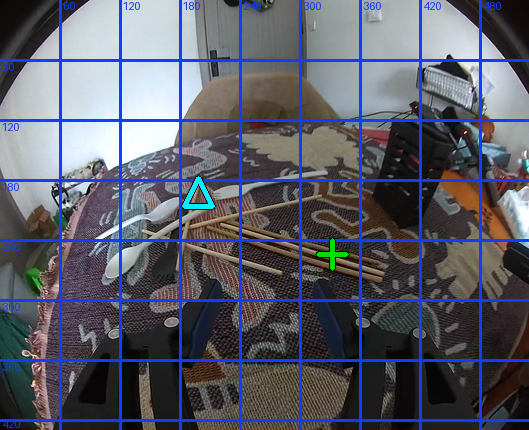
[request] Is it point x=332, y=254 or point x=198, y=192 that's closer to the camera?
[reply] Point x=332, y=254, by the look of it.
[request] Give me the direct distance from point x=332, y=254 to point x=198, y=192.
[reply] About 203 mm.
